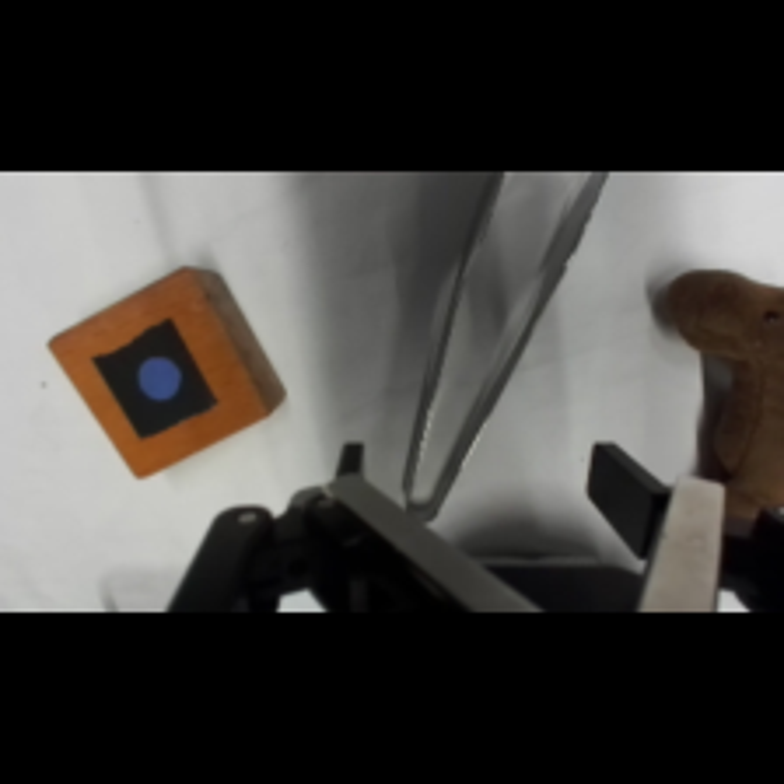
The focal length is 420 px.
Copying the photo's arrangement of the block at 176,369 and the brown plush toy onto a shelf, which side would the block at 176,369 occupy, left or right?
Left

A vertical partition drawn in the image halfway between the block at 176,369 and the brown plush toy splits the picture in two. Which part holds the brown plush toy: left or right?
Right

